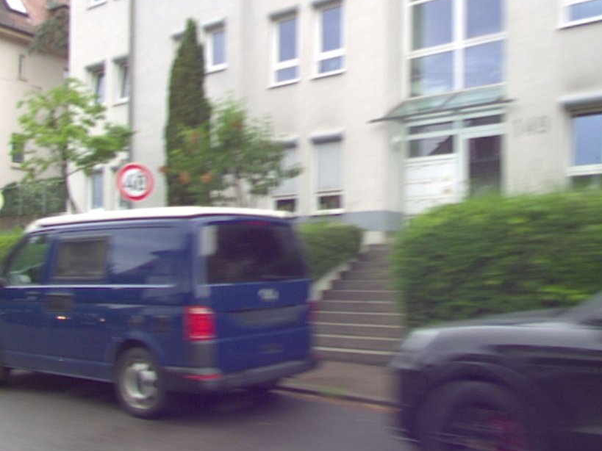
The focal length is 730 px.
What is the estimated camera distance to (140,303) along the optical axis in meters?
6.94

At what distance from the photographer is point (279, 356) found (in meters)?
7.19

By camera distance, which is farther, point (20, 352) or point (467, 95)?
point (467, 95)

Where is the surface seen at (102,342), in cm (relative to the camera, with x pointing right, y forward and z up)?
(-198, 733, -114)

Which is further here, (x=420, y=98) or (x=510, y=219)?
(x=420, y=98)

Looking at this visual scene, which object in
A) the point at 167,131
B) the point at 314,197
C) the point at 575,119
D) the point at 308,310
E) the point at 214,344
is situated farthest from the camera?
the point at 167,131

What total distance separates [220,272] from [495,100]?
8.69 m

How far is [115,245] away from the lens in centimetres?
746

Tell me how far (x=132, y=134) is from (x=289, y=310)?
32.5 feet

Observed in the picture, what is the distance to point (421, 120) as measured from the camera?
47.8ft

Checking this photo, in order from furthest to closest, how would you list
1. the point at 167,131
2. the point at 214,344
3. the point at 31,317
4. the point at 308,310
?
the point at 167,131, the point at 31,317, the point at 308,310, the point at 214,344

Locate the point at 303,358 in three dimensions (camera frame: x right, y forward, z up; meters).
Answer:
(0.02, 7.54, -1.34)

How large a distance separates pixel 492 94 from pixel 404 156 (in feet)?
7.25

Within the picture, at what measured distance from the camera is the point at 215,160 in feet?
41.3

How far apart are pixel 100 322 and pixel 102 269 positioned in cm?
52

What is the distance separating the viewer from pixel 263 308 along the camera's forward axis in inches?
278

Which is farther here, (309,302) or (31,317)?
(31,317)

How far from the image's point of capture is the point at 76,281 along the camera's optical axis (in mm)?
7776

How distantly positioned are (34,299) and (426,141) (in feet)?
31.4

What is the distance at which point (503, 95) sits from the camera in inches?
504

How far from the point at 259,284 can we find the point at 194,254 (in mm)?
757

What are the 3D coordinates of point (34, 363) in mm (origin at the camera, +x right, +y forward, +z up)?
(-2919, 8059, -1473)

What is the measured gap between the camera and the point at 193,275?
21.8ft
